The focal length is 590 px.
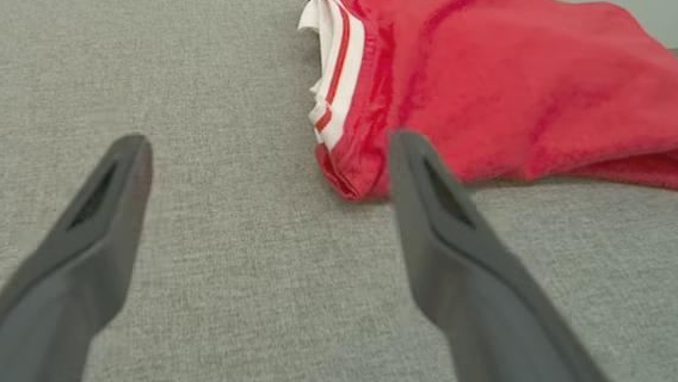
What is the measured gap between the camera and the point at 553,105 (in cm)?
27.4

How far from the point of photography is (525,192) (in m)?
0.269

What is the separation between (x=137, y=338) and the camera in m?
0.197

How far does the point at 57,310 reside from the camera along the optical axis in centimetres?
7.1

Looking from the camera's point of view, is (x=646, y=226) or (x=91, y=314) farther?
(x=646, y=226)

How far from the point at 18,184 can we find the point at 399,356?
163 millimetres

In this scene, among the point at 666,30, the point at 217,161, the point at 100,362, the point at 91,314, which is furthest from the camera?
the point at 666,30

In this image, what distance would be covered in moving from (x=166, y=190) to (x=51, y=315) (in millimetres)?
175

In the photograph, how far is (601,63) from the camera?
29.0 centimetres

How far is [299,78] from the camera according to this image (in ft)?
1.012

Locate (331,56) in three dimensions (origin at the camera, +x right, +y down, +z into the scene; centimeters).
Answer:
(-0.3, -6.1, 26.7)

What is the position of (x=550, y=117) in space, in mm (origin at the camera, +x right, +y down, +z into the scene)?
(92, -33, 272)

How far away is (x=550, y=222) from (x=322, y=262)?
3.84 inches

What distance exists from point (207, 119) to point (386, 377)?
0.139 metres

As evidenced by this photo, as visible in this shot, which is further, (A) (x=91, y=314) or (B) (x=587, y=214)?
(B) (x=587, y=214)

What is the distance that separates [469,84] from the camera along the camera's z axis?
27.3cm

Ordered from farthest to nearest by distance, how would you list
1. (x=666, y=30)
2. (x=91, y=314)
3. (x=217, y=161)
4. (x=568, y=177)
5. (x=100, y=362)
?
(x=666, y=30) > (x=568, y=177) > (x=217, y=161) > (x=100, y=362) > (x=91, y=314)

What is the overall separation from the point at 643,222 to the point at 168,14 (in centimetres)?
27.3

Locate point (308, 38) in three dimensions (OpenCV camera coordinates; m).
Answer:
(-0.017, -0.090, 0.342)

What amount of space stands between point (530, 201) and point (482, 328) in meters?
0.198

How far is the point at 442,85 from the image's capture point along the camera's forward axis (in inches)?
10.62

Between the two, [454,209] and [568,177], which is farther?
[568,177]

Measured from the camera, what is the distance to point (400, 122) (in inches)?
9.96
